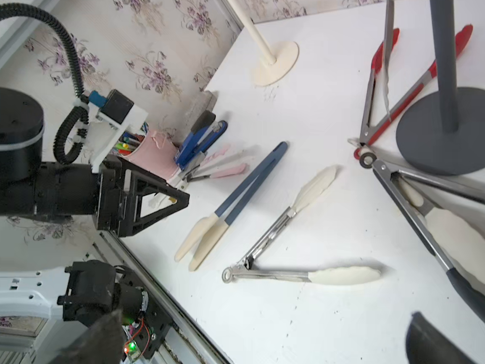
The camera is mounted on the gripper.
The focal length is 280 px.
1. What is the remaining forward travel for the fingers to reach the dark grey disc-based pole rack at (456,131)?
0.313 m
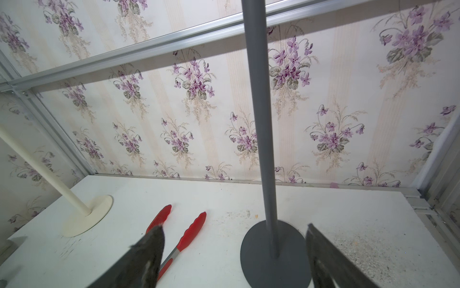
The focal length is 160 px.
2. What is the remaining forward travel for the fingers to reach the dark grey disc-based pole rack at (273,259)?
0.128 m
